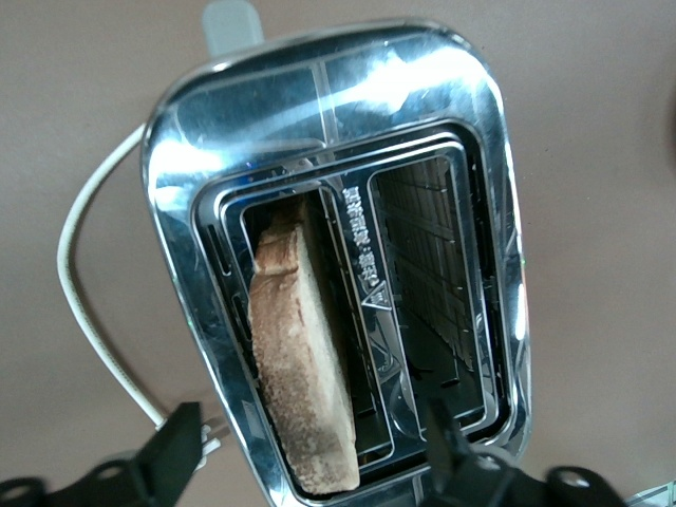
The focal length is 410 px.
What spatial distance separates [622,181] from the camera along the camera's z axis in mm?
404

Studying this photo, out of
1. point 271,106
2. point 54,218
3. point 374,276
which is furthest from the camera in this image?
point 54,218

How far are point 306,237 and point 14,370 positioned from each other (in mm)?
300

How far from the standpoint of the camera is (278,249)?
163 millimetres

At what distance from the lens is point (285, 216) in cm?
18.7

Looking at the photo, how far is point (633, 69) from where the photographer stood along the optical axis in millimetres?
374

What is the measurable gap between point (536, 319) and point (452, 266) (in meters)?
0.279

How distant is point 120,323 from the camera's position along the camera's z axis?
332 millimetres

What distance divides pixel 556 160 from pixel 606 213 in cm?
8.6

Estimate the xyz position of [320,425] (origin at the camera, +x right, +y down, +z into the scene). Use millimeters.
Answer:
(-7, 55, 135)

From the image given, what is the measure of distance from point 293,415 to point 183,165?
0.095 meters

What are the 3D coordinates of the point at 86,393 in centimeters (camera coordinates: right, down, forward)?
(-21.5, 11.4, 34.2)

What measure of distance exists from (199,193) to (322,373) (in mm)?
79

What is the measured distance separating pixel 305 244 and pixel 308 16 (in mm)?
215

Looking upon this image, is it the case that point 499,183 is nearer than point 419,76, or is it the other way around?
point 419,76

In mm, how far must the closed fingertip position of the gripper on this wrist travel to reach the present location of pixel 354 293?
51

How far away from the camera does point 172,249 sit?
0.155 m

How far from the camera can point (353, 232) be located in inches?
6.55

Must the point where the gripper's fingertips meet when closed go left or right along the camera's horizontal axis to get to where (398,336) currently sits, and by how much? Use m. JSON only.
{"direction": "right", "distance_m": 0.036}

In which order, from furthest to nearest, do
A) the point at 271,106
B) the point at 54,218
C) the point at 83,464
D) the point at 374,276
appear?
the point at 83,464, the point at 54,218, the point at 374,276, the point at 271,106

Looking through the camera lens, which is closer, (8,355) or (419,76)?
(419,76)

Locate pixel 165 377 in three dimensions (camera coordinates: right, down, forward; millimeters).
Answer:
(-153, 103, 353)

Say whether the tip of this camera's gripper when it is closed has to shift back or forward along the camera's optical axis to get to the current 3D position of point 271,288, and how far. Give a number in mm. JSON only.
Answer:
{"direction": "back", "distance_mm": 23}

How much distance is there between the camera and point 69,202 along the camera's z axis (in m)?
0.301

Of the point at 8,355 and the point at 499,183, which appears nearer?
the point at 499,183

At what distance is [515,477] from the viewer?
0.102 metres

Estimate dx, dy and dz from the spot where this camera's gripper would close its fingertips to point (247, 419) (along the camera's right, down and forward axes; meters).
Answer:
(-0.031, 0.009, 0.015)
